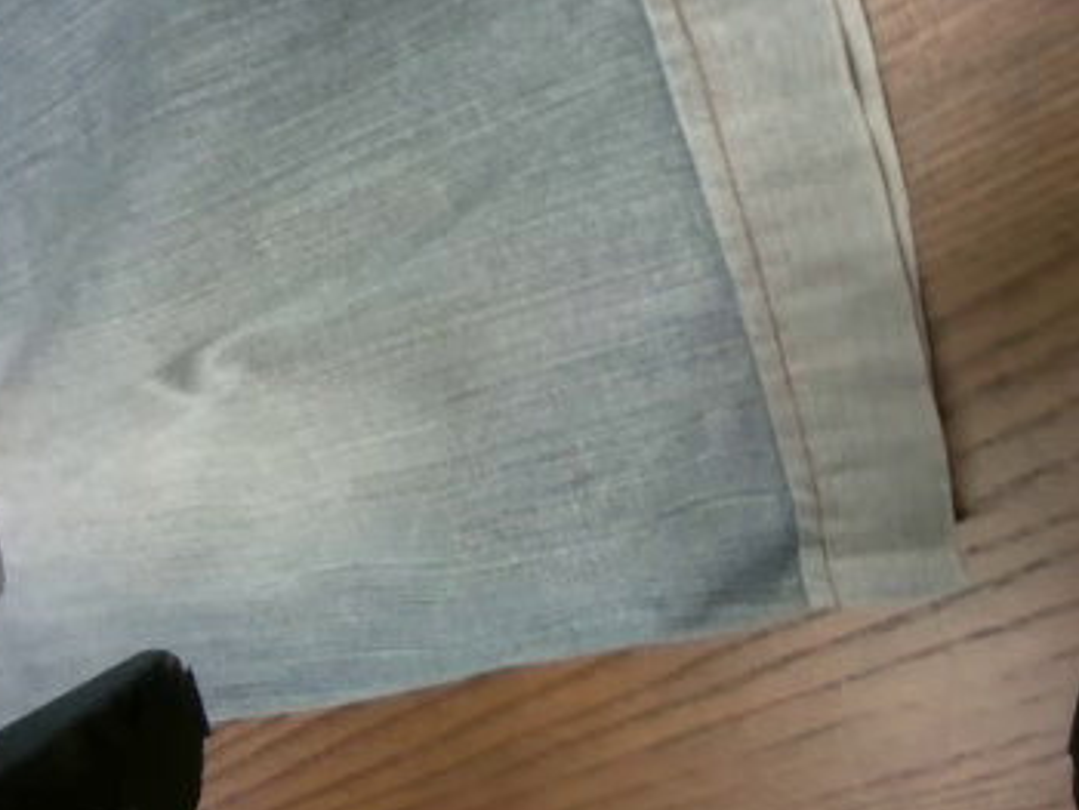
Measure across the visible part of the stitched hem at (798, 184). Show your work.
Real span ≈ 3.8 cm
Edge pixels: (712, 209), (896, 157)
Apparent span = √((896 − 712)² + (209 − 157)²) = 191 px
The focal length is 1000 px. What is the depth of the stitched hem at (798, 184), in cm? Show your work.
Depth = focal length × real span / apparent span = 1000 × 3.8 / 191 = 19.9 cm
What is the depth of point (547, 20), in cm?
20.7
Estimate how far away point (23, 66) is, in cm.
24.9
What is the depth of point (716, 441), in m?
0.22
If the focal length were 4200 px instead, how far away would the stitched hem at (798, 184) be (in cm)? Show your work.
Depth = focal length × real span / apparent span = 4200 × 3.8 / 191 = 83.6 cm
